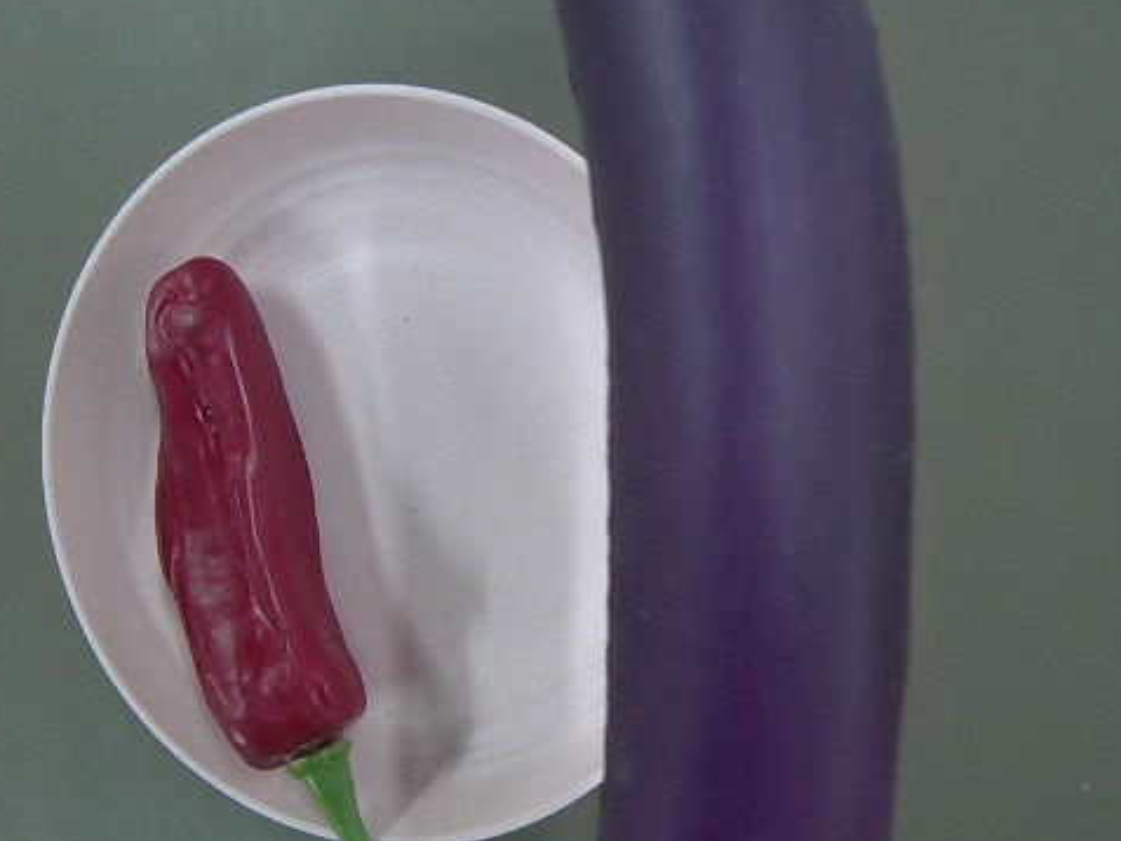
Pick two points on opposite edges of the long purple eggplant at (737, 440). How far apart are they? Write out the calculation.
Real size ~ 2.4 cm
Endpoints: (610, 443), (914, 436)
Size in the image = sqrt((914 - 610)**2 + (443 - 436)**2) = 304 px
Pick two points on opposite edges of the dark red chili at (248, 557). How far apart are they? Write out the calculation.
Real size ~ 16.0 cm
Endpoints: (160, 277), (336, 835)
Size in the image = sqrt((336 - 160)**2 + (835 - 277)**2) = 585 px
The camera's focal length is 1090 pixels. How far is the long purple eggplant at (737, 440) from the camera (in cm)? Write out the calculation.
Depth = focal length * real size / size in the image = 1090 * 2.4 / 304 = 8.6 cm
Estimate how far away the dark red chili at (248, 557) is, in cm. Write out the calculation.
Depth = focal length * real size / size in the image = 1090 * 16.0 / 585 = 29.8 cm
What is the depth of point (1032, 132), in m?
0.267
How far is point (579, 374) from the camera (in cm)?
29.6
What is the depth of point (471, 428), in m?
0.305
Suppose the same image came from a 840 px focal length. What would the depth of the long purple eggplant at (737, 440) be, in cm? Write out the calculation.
Depth = focal length * real size / size in the image = 840 * 2.4 / 304 = 6.6 cm
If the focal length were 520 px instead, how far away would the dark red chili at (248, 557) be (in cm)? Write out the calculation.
Depth = focal length * real size / size in the image = 520 * 16.0 / 585 = 14.2 cm
